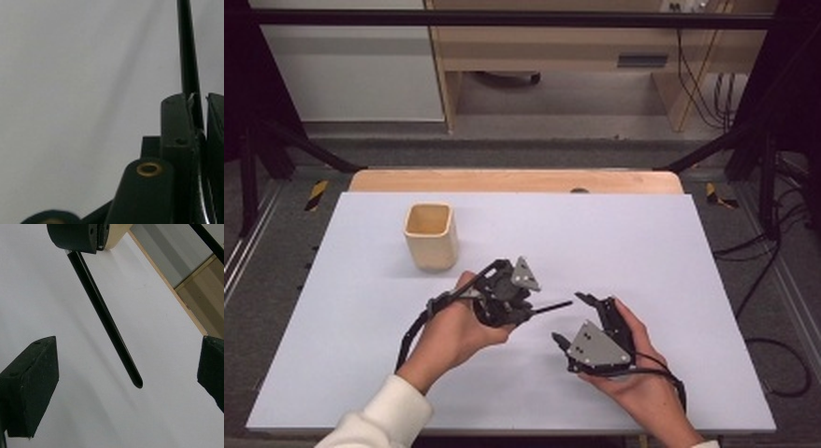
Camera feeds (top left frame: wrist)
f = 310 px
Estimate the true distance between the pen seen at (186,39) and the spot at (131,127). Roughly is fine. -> 0.08 m
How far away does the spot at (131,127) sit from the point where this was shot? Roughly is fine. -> 0.20 m
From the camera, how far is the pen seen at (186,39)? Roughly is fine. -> 0.13 m
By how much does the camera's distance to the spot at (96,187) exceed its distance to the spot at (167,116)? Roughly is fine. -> 0.10 m
